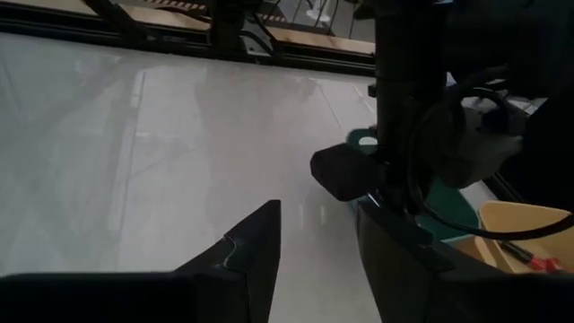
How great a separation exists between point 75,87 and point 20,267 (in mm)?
239

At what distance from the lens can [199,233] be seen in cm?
27.3

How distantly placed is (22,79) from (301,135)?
35.3 cm

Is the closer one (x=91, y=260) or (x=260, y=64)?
(x=91, y=260)

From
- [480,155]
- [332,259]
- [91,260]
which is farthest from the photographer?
[332,259]

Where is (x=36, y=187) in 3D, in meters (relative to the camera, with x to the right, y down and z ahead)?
(-0.231, 0.022, 0.265)

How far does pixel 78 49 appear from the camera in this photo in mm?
425

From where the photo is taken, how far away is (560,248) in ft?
1.130

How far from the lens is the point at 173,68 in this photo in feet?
1.475

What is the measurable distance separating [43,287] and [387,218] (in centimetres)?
7.9

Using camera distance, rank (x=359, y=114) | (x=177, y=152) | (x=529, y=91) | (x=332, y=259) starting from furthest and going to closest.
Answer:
(x=359, y=114)
(x=177, y=152)
(x=332, y=259)
(x=529, y=91)

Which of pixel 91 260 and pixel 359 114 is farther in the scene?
pixel 359 114

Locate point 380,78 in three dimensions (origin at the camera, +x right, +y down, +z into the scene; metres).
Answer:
(0.076, -0.070, 0.242)

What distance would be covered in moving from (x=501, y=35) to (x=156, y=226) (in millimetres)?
294

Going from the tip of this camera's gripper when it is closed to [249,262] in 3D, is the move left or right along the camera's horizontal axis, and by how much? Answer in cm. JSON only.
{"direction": "left", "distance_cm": 1.9}

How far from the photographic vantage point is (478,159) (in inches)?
8.08

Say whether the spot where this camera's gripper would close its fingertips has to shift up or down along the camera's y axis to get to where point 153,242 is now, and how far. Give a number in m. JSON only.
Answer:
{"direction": "down", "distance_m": 0.052}

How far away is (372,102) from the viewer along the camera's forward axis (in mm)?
522

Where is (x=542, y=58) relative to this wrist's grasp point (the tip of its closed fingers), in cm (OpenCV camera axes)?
(12.9, -7.6, 5.1)

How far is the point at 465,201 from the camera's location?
30.5 centimetres

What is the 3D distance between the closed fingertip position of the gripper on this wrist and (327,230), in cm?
21.0

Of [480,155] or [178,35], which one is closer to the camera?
[480,155]

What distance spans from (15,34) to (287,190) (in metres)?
0.447

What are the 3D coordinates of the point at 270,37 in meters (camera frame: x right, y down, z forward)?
(-0.034, -0.233, 0.543)

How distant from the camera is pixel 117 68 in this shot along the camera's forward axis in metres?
0.416

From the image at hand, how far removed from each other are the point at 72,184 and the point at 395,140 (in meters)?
0.302

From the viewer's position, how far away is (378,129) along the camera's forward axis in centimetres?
26.6
